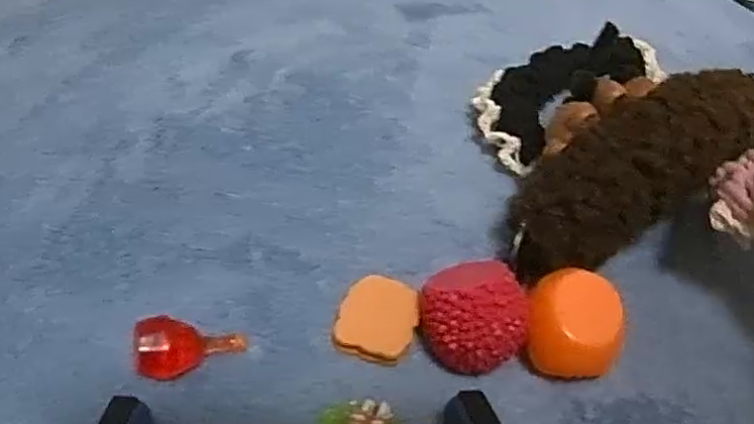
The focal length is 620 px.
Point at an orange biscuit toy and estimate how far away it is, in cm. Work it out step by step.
Pixel: (374, 321)
Opposite edges: (365, 359), (391, 277)
Size in the image = √((391 − 365)² + (359 − 277)²) = 86 px
Actual size ≈ 2.0 cm
Depth = focal length × actual size ÷ size in the image = 620 × 2.0 ÷ 86 = 14.4 cm
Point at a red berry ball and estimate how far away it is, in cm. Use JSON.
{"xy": [473, 318], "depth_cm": 12.3}
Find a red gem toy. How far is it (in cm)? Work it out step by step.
Pixel: (171, 348)
Opposite edges: (132, 348), (245, 348)
Size in the image = 245 − 132 = 113 px
Actual size ≈ 2.6 cm
Depth = focal length × actual size ÷ size in the image = 620 × 2.6 ÷ 113 = 14.3 cm
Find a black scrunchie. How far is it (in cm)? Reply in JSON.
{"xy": [559, 84], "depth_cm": 18.8}
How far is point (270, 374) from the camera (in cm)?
13.5
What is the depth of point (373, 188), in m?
0.170
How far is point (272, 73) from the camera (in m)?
0.204
